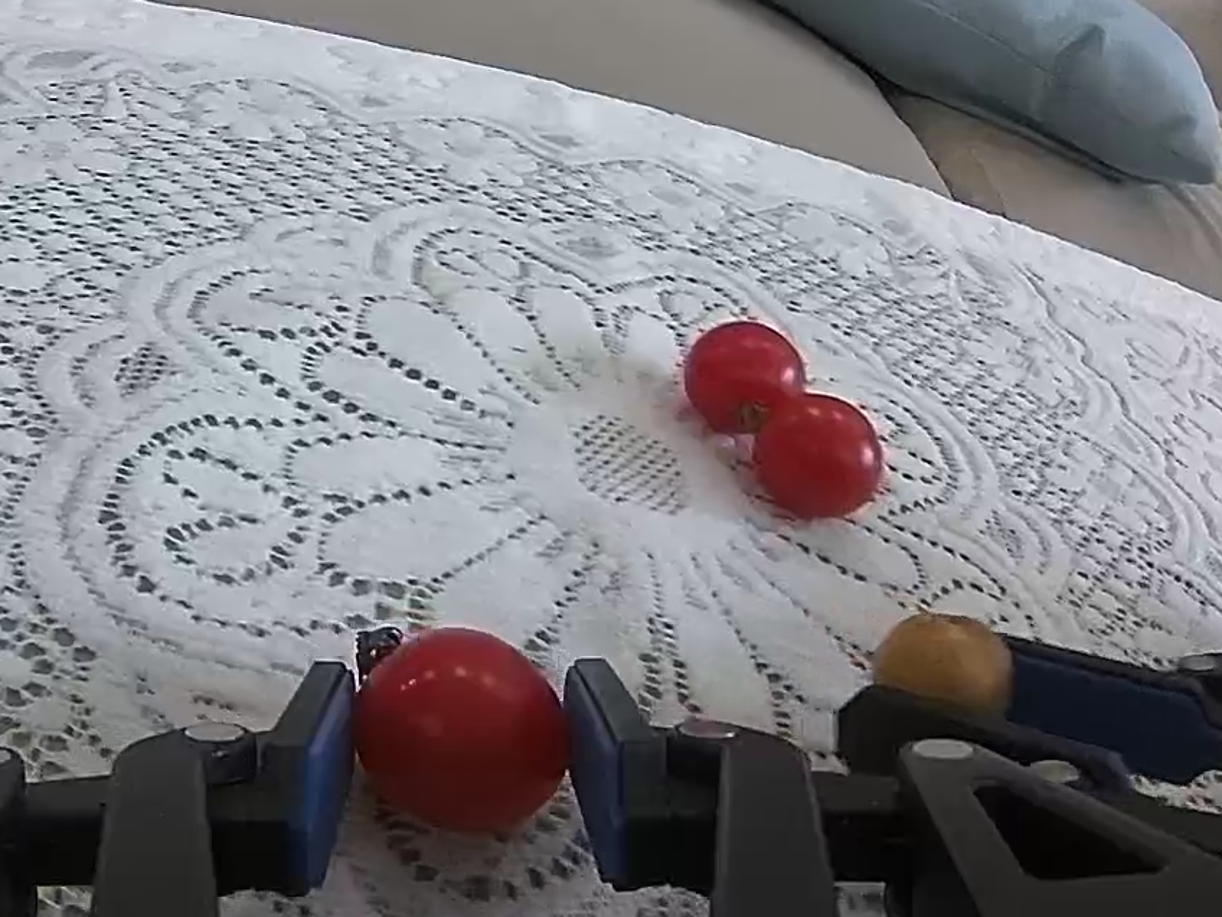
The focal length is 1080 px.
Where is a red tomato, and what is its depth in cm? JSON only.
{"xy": [458, 730], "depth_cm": 13.9}
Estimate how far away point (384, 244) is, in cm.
31.0
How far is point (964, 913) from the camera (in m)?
0.069
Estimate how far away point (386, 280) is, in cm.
29.2
